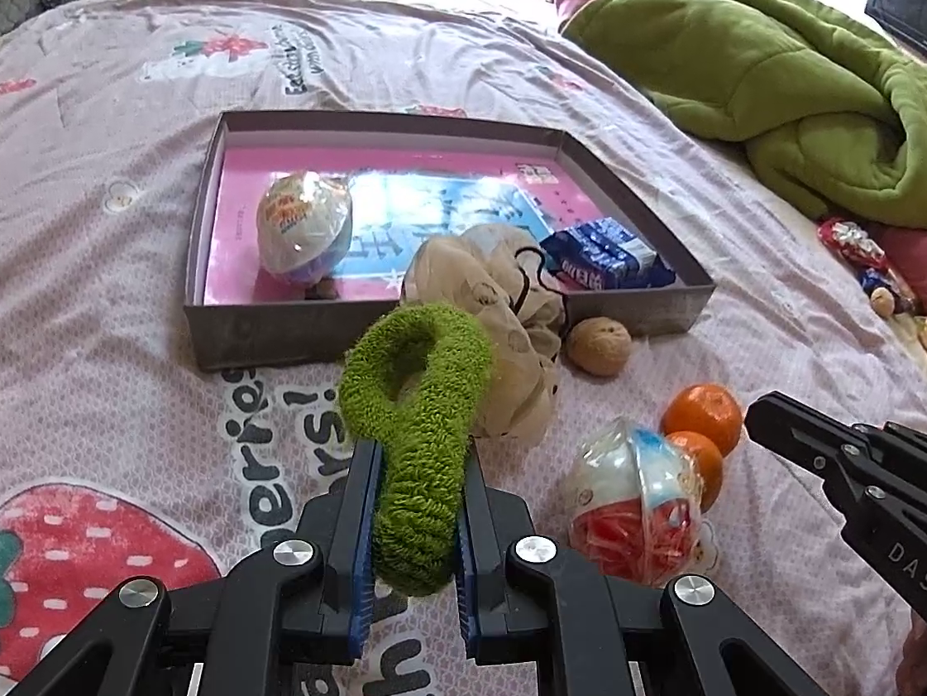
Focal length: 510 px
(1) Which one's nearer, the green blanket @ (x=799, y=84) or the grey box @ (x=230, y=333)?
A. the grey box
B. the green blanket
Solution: A
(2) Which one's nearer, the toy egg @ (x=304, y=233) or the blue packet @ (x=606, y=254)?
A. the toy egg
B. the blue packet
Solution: A
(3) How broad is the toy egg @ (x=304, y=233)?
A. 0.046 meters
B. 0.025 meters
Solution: A
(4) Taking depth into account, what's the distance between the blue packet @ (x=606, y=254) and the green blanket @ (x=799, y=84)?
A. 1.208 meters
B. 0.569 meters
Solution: B
